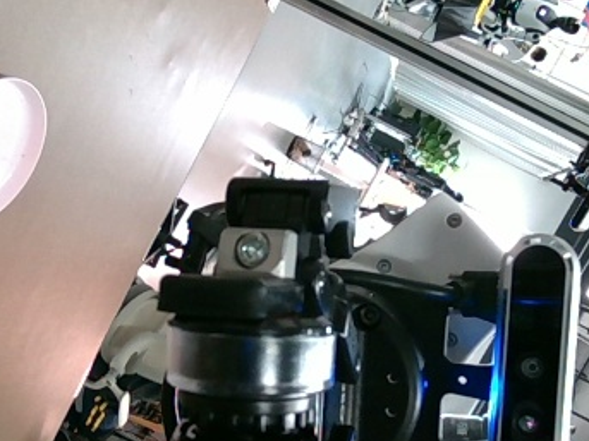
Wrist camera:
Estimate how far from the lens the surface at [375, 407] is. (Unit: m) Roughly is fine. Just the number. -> 0.26
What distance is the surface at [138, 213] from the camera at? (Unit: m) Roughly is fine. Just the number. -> 1.28
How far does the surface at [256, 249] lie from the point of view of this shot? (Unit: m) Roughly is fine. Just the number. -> 0.16
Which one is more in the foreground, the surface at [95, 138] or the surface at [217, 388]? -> surface at [217, 388]
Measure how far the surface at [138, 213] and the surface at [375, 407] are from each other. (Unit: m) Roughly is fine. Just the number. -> 1.07
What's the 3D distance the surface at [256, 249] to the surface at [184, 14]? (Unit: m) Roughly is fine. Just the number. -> 0.98
